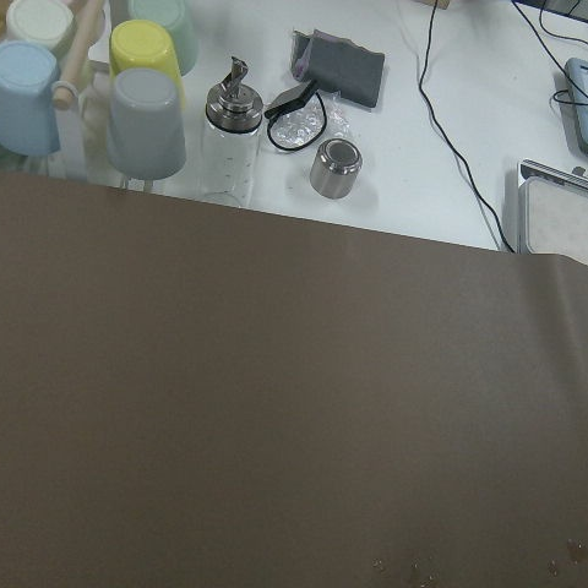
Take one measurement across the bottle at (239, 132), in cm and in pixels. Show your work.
Actual size ≈ 4.9 cm
Edges: (205, 127), (259, 135)
Size in pixels = √((259 - 205)² + (135 - 127)²) = 55 px
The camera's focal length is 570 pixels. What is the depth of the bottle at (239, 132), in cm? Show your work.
Depth = focal length × actual size / size in pixels = 570 × 4.9 / 55 = 50.8 cm
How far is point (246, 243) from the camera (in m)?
0.52
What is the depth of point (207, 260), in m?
0.50
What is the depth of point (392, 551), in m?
0.43
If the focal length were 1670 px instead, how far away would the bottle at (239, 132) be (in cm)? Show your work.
Depth = focal length × actual size / size in pixels = 1670 × 4.9 / 55 = 148.8 cm
